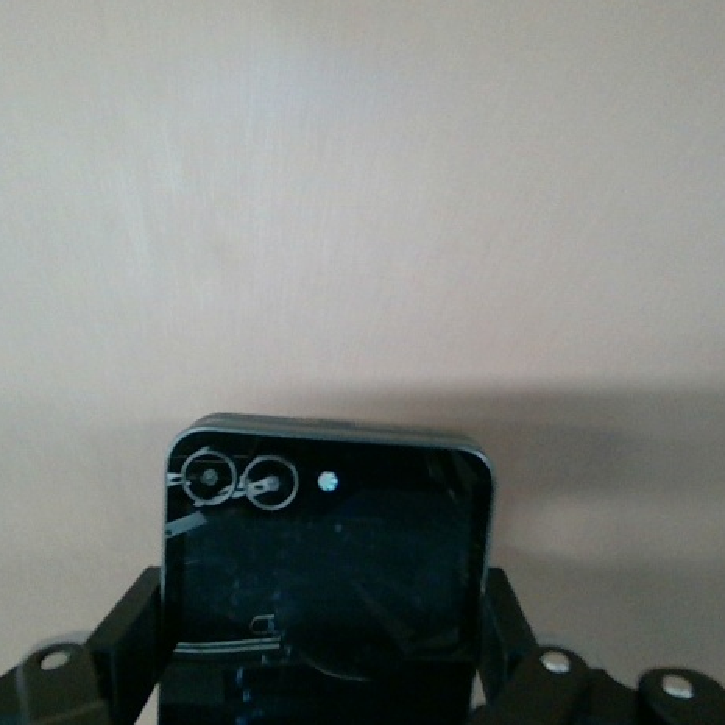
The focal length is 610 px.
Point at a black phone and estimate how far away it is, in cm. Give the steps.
Position in the image: (325, 541)
Edge pixels: (164, 577), (482, 586)
Apparent size = √((482 − 164)² + (586 − 577)²) = 318 px
True size ≈ 6.9 cm
Depth = focal length × true size ÷ apparent size = 610 × 6.9 ÷ 318 = 13.2 cm
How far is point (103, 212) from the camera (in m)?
0.17
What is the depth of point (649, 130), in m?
0.16
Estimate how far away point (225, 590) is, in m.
0.13
